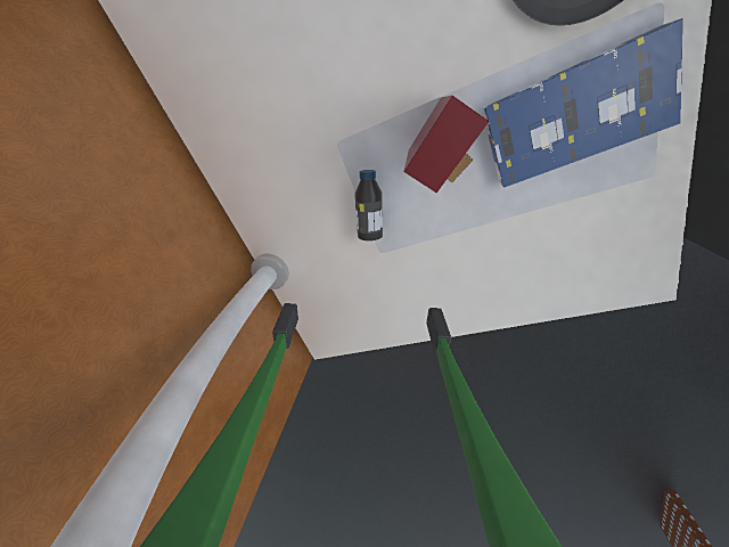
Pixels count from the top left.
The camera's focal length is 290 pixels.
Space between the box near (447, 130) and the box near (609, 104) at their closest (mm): 26 mm
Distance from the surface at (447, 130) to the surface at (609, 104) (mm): 292 mm
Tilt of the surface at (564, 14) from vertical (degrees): 65°
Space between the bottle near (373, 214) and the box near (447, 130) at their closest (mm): 66 mm
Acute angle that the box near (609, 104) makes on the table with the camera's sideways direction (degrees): 25°
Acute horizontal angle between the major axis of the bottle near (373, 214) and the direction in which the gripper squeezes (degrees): 86°
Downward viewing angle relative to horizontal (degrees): 58°
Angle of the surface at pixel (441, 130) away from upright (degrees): 90°
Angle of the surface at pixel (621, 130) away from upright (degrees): 90°
